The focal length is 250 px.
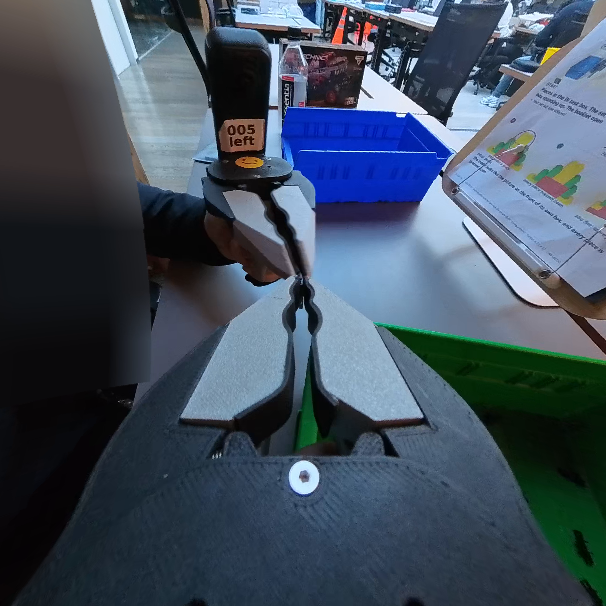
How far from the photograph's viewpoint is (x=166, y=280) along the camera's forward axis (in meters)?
0.366

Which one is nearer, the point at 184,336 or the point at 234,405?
the point at 234,405

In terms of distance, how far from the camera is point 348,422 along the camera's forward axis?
68 millimetres

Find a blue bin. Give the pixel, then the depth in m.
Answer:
(363, 177), 0.473 m

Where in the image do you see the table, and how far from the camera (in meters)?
(393, 249), 0.439 meters

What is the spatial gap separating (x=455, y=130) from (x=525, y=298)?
151.50 inches

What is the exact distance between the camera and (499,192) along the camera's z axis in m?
0.380

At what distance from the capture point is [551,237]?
0.322 m

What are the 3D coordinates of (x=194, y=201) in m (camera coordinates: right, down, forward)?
(-0.148, -0.139, 0.348)

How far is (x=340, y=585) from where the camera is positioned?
3.8 cm

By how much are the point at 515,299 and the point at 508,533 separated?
0.447 m

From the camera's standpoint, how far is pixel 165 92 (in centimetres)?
332.8

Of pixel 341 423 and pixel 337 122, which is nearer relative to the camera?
pixel 341 423

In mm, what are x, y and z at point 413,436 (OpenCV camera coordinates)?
(27, 32, 61)

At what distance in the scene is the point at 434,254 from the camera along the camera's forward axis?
17.24 inches

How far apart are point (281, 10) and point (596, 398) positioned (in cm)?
424.0

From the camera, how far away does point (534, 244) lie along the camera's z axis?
332 mm

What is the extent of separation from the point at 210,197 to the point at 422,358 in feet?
0.753

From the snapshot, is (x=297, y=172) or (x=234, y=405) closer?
(x=234, y=405)
